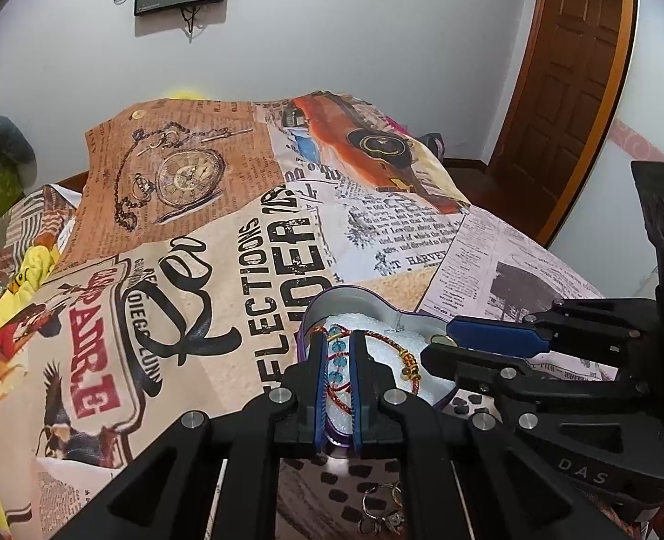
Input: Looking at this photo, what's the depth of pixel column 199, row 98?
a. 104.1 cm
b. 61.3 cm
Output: a
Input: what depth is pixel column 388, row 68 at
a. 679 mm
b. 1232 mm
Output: b
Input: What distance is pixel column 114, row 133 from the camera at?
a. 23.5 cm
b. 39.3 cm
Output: b
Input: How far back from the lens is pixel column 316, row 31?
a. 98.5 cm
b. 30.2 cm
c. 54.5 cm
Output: a
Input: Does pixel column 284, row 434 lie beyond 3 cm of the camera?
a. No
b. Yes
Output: b
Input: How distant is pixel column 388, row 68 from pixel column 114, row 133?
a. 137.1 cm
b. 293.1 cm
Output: a
